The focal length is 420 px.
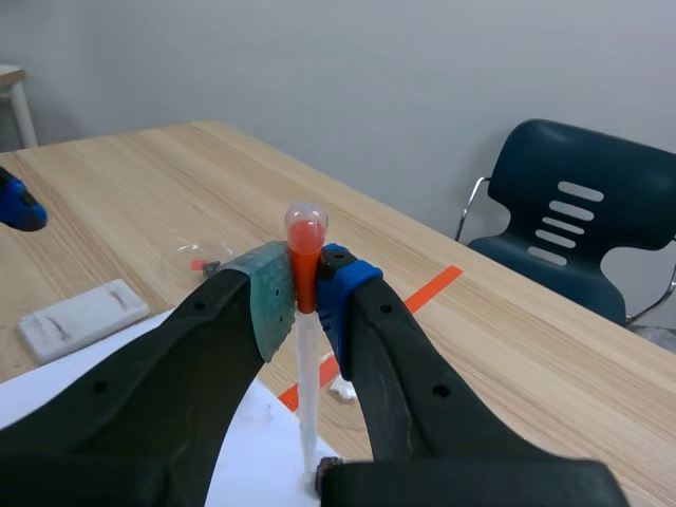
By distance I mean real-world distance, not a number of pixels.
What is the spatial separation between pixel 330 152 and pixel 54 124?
90.9 centimetres

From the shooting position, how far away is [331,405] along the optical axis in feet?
1.24

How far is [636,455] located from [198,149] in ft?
2.63

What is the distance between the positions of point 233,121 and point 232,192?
59.7 cm

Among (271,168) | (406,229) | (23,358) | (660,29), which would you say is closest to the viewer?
(23,358)

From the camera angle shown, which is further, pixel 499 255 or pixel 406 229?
pixel 499 255

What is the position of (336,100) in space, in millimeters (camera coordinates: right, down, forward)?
(-22, -410, 1123)

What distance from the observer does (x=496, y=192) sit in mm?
1061

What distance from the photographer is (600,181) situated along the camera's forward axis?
970 mm

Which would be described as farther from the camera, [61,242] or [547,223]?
[547,223]

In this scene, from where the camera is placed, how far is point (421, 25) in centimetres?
98.3

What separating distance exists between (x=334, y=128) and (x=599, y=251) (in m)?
0.78

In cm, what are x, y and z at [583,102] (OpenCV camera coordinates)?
(57.2, -35.5, 97.7)

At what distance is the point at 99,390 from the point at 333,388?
13.39 inches

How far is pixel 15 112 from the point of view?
1056 mm

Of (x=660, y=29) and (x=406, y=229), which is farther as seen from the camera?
(x=660, y=29)

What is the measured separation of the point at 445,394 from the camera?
6.7 cm

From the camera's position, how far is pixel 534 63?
3.164 ft

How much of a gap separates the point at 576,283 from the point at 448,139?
0.50 m

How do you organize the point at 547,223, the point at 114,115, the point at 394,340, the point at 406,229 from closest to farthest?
the point at 394,340
the point at 406,229
the point at 547,223
the point at 114,115

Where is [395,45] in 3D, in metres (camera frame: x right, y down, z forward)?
(0.127, -0.510, 1.019)

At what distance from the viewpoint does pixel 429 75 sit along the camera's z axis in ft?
3.41

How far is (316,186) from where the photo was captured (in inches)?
29.20
